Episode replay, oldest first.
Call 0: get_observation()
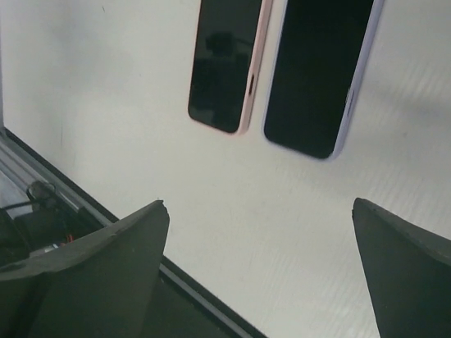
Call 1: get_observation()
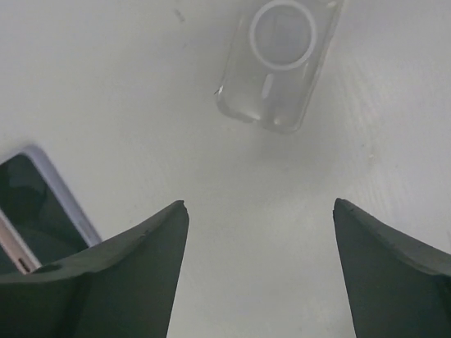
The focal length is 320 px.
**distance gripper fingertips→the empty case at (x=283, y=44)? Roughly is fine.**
~17 cm.

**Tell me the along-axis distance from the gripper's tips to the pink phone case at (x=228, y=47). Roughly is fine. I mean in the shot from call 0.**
~19 cm.

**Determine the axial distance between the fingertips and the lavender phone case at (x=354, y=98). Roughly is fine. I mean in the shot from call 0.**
~12 cm.

